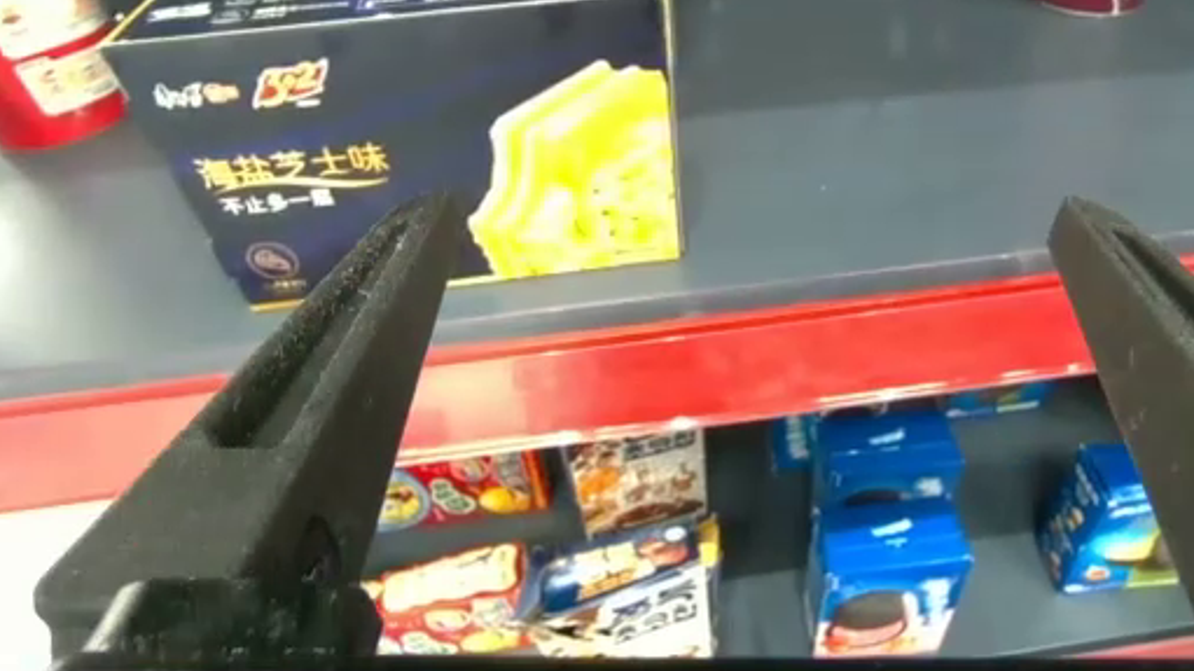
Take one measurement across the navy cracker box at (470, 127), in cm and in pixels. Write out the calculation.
Actual span ≈ 15.6 cm
Endpoints: (164, 155), (672, 109)
Span in pixels = √((672 − 164)² + (155 − 109)²) = 510 px
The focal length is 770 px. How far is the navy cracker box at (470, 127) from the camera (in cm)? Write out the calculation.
Depth = focal length × actual span ÷ span in pixels = 770 × 15.6 ÷ 510 = 23.6 cm
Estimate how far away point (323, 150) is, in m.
0.238
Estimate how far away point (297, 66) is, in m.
0.221
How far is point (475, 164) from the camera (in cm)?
24.7
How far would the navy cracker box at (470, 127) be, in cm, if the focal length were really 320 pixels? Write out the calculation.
Depth = focal length × actual span ÷ span in pixels = 320 × 15.6 ÷ 510 = 9.8 cm
